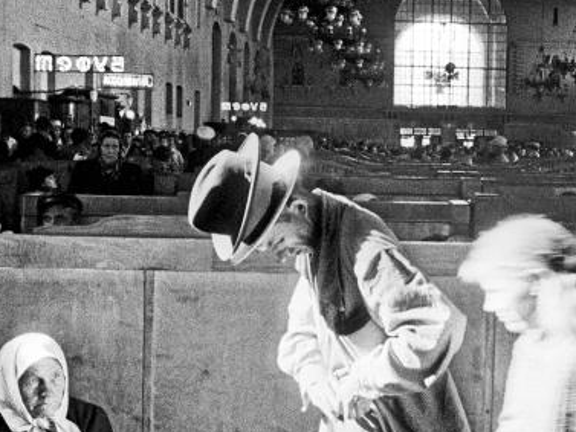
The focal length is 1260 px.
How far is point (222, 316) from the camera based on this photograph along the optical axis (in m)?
4.45

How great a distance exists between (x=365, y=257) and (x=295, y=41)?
49.8m

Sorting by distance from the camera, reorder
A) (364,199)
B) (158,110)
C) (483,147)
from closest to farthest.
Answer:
(364,199) < (483,147) < (158,110)

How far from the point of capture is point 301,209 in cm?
314

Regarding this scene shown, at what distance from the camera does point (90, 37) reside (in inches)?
923

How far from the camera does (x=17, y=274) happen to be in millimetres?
4486

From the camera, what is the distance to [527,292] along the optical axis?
2.77m

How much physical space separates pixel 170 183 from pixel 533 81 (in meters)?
35.8

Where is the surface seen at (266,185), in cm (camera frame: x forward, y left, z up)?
(305, 5, 7)

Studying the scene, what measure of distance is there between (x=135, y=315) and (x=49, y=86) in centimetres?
1660

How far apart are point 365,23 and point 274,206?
47.4m

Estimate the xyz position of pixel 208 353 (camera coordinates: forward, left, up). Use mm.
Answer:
(4452, 273, -480)

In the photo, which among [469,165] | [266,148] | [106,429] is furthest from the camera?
[469,165]

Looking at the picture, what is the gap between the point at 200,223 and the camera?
10.2 ft

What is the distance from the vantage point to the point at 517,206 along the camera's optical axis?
756 centimetres

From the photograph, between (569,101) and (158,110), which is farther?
(569,101)

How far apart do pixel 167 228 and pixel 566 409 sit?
3032mm

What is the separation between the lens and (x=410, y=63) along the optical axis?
5126 centimetres

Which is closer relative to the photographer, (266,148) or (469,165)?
(266,148)

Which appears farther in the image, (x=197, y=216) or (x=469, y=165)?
(x=469, y=165)

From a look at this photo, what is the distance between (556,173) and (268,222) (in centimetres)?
961

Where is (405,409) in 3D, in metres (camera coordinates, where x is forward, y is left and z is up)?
(3.15, -0.29, -0.49)

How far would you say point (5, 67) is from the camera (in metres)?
18.7
